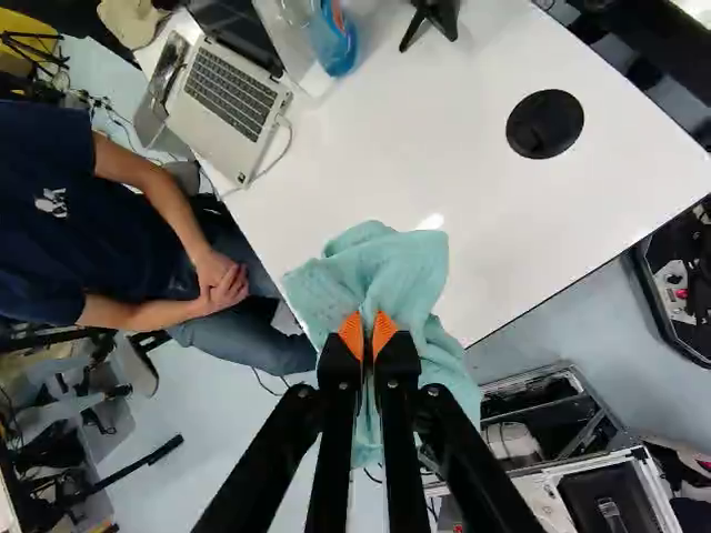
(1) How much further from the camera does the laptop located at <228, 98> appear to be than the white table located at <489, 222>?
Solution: 17.7 cm
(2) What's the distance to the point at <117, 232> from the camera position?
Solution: 67.1 cm
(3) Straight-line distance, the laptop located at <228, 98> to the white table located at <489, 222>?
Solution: 58.6 cm
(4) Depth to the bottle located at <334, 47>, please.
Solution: 41.0 cm
